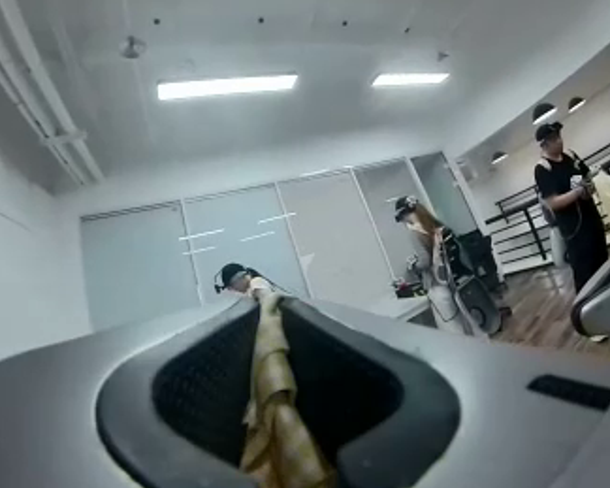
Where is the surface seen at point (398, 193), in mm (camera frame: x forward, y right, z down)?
(3996, 1341, -684)

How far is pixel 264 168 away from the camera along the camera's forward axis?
327.9 centimetres

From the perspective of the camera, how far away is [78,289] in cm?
227.2

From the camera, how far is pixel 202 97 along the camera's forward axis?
10.059 feet

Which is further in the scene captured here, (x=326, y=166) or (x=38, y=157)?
(x=326, y=166)

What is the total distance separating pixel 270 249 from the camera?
10.246ft

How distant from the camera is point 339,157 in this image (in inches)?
146.82

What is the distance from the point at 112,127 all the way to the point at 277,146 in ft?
6.768

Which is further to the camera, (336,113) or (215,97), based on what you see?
(336,113)

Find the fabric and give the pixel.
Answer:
(279,439)

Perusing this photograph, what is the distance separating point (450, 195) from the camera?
14.973ft

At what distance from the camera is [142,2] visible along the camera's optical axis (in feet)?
5.270

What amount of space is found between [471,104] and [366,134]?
1.909 m

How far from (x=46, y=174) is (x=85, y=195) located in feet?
1.561

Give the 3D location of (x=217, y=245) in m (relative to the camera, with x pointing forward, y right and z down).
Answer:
(2.914, -0.905, 0.041)

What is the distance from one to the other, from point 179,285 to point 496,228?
5.213 meters

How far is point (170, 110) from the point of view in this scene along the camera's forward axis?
2.896 meters

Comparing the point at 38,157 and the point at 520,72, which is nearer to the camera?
the point at 38,157
